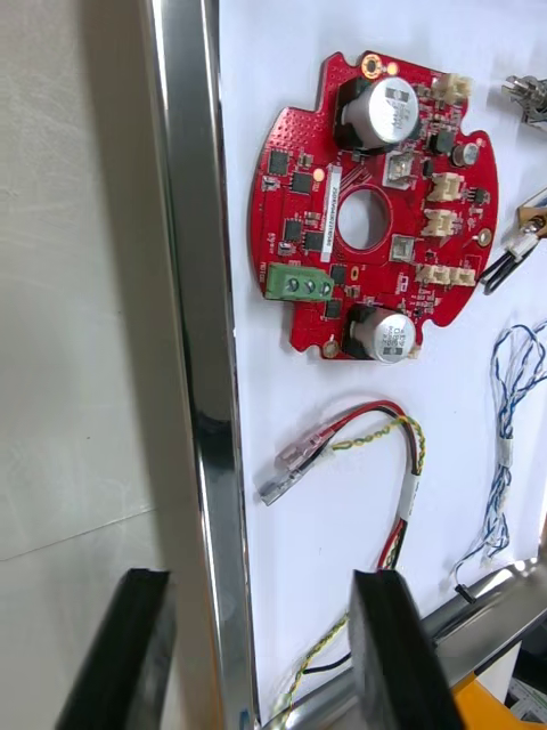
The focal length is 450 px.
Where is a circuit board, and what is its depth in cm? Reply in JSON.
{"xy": [439, 199], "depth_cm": 13.9}
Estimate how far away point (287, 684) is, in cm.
21.8
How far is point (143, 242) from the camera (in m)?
0.118
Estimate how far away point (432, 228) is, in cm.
14.3
